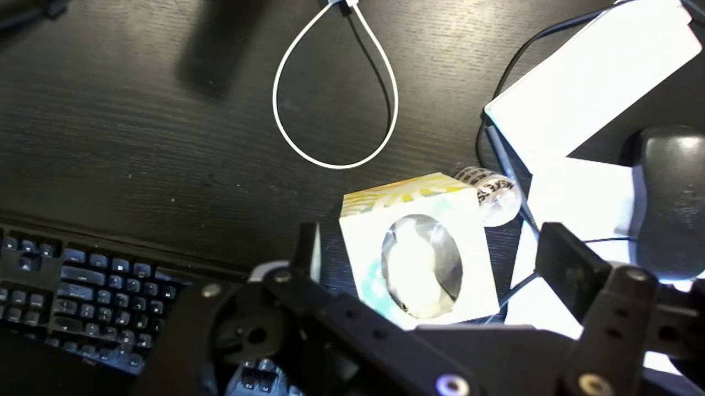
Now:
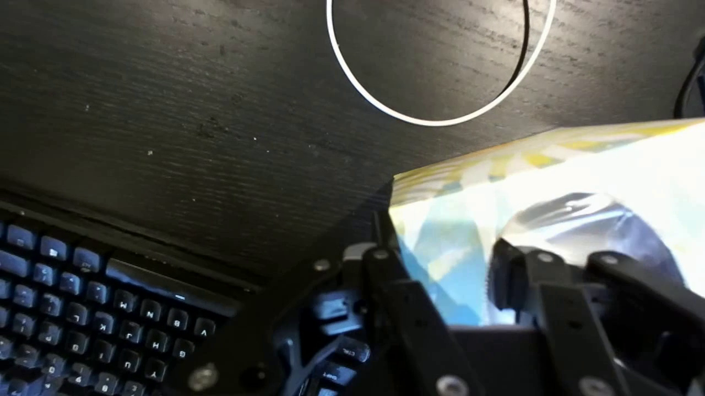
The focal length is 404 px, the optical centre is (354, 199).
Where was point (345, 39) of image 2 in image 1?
[287, 123]
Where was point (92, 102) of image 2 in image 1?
[133, 172]
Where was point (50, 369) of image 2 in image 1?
[125, 340]
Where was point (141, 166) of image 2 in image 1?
[167, 208]
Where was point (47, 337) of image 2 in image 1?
[121, 320]
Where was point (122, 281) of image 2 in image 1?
[166, 280]
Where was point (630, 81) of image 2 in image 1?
[450, 133]
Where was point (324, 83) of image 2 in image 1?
[277, 149]
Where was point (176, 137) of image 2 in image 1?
[189, 189]
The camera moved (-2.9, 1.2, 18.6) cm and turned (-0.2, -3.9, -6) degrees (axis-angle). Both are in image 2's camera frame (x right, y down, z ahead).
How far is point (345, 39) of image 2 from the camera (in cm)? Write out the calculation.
Match in image 1: (287, 123)
Lens distortion: small
Without the rotation = (287, 123) rotated by (0.2, 3.9, 6) degrees = (323, 117)
Disparity in y = 117 - 39 = 78 px
Pixels from centre = 117 - 199 = -82 px
Depth = (focal length × move down - pixels from centre × move ahead) / disparity = (404 × 1.2 - (-82) × 18.6) / 78 = (484.8 - (-1525.2)) / 78 = 2010 / 78 = 25.8 cm
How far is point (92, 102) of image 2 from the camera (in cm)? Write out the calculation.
Match in image 1: (133, 172)
Lens distortion: small
Without the rotation = (133, 172) rotated by (0.2, 3.9, 6) degrees = (171, 151)
Disparity in x = 171 - 92 = 79 px
Pixels from centre = 171 - 354 = -183 px
Depth = (focal length × move right - pixels from centre × move ahead) / disparity = (404 × (-2.9) - (-183) × 18.6) / 79 = (-1171.6 - (-3403.8)) / 79 = 2232.2 / 79 = 28.3 cm
